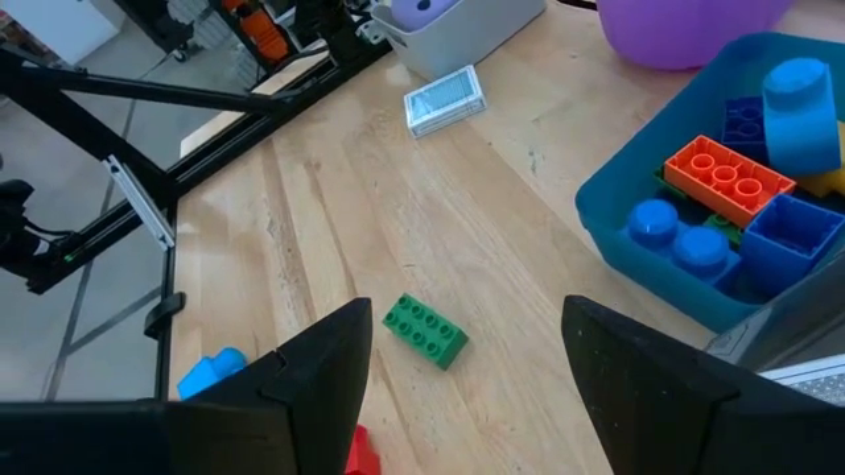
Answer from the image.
Q: What distance separates the teal bin at (621, 185) from the camera? Report lengths in millimeters. Return JSON.
A: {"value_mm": 297}
Q: gripper has to go right for the teal bin at (621, 185)? Return JSON.
A: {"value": true}
Q: To aim straight at the small green plastic brick at (439, 341), how far up or down in the gripper's own frame should the gripper travel? Report lengths in millimeters. Return JSON. Count up as positive.
A: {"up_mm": -126}
Q: Would the small green plastic brick at (439, 341) remain out ahead of the end effector after it moves 390 mm forward? Return JSON.
A: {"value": false}
